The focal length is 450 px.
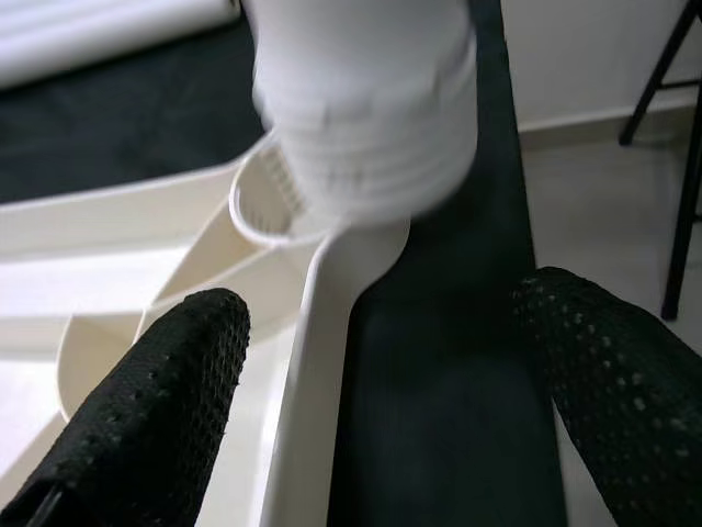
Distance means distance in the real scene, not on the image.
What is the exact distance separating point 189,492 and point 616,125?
3.466ft

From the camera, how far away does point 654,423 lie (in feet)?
0.201

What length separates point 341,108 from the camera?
0.343ft

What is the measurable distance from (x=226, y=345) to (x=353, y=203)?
2.25 inches

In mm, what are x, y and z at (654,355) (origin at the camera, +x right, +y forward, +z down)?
(44, 66, 14)

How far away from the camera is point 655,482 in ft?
0.201

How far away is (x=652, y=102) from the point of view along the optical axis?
35.10 inches

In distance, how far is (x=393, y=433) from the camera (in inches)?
5.54

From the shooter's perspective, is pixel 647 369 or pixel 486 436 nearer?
pixel 647 369

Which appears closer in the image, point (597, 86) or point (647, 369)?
point (647, 369)

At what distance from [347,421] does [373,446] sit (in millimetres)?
12

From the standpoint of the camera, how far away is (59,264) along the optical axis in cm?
24.3

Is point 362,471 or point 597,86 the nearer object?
point 362,471

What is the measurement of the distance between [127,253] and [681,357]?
0.770 feet

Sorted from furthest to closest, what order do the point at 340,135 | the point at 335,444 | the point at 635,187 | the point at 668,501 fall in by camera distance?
1. the point at 635,187
2. the point at 335,444
3. the point at 340,135
4. the point at 668,501

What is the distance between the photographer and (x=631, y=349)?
0.068 m

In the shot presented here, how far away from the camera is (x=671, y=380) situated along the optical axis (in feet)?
0.203

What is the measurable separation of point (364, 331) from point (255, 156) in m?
0.081

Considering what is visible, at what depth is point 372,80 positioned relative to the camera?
3.99 inches

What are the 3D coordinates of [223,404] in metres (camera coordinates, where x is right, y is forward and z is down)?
(-0.025, 0.083, 0.027)

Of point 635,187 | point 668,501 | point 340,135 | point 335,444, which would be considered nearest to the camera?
point 668,501

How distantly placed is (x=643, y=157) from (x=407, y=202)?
3.125ft

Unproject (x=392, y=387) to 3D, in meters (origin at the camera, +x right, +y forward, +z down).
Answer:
(0.012, 0.149, 0.042)
